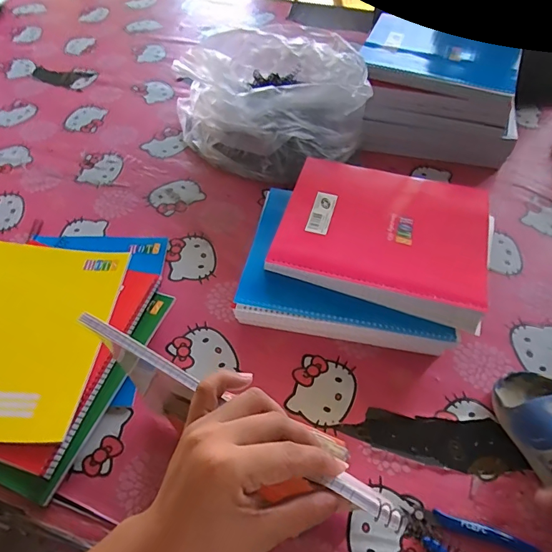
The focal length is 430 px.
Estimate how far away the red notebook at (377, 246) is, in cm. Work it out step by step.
Opposite edges: (283, 212), (487, 278)
Actual size ≈ 27.1 cm
Size in pixels = √((487 − 283)² + (278 − 212)²) = 214 px
Distance = focal length × actual size / size in pixels = 430 × 27.1 / 214 = 54.5 cm
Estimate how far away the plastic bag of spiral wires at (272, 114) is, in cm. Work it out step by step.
Opposite edges: (177, 100), (369, 100)
Actual size ≈ 31.5 cm
Size in pixels = 369 − 177 = 192 px
Distance = focal length × actual size / size in pixels = 430 × 31.5 / 192 = 70.5 cm
